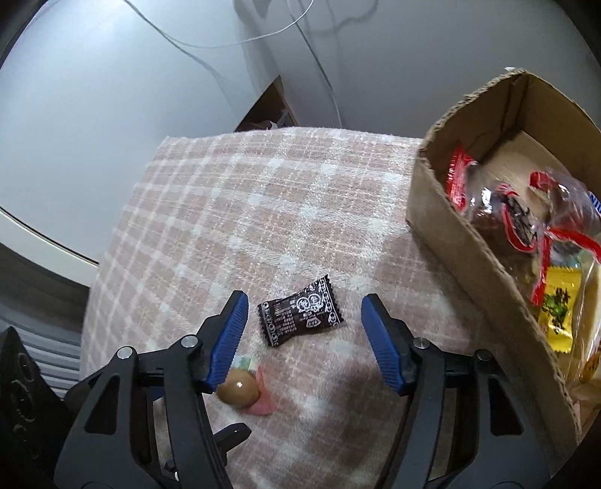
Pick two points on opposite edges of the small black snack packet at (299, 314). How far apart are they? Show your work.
True span: about 2.3 cm
Edges: (292, 295), (306, 333)
Apparent span = sqrt((306 - 292)^2 + (333 - 295)^2) = 40 px
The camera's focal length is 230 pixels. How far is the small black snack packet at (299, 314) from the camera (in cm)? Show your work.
Depth = focal length * true span / apparent span = 230 * 2.3 / 40 = 13.2 cm
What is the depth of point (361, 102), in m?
0.533
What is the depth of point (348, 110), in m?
0.578
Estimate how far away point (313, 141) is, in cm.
18.5
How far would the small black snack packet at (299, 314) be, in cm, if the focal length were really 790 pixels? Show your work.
Depth = focal length * true span / apparent span = 790 * 2.3 / 40 = 45.4 cm
